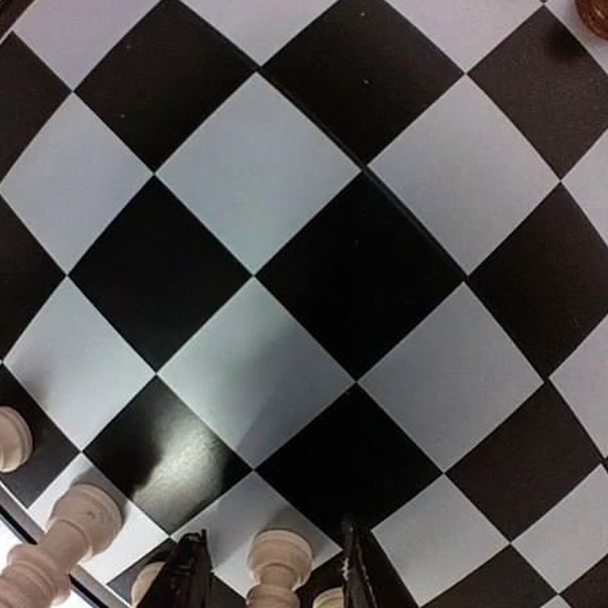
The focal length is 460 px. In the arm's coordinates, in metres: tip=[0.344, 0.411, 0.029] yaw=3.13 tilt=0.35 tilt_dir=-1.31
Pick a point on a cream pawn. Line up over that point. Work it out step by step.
Cream pawn: at (273, 599)
Where the gripper would land: (277, 529)
Gap right in the picture ≈ 0.000 m
Gap up in the picture ≈ -0.007 m
Picture right, in the arm's axes = (cos(yaw), sin(yaw)) = (cos(3.13), sin(3.13)) = (-1.000, 0.012)
Picture up, in the arm's axes = (-sin(yaw), cos(yaw)) = (-0.012, -1.000)
Move = gap right · picture right + gap up · picture up = 0.000 · (-1.000, 0.012) + (-0.007) · (-0.012, -1.000) = (0.000, 0.007) m
Target = tip + move = (0.344, 0.411) + (0.000, 0.007) = (0.344, 0.418) m
Distance to move = √(0.000² + 0.007²) = 0.007 m
Lined up already (within 0.02 m)? 0.007 < 0.02, so yes
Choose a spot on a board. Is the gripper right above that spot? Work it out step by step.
Board: at (312, 262)
Where the gripper would land: (277, 529)
Gap right in the picture ≈ 0.008 m
Gap up in the picture ≈ 0.063 m
Picture right, in the arm's axes = (cos(yaw), sin(yaw)) = (cos(3.13), sin(3.13)) = (-1.000, 0.012)
Picture up, in the arm's axes = (-sin(yaw), cos(yaw)) = (-0.012, -1.000)
Move = gap right · picture right + gap up · picture up = 0.008 · (-1.000, 0.012) + 0.063 · (-0.012, -1.000) = (-0.009, -0.063) m
Target = tip + move = (0.344, 0.411) + (-0.009, -0.063) = (0.335, 0.348) m
Distance to move = √((-0.009)² + (-0.063)²) = 0.064 m
Lined up (within 0.02 m)? 0.064 ≥ 0.02, so no
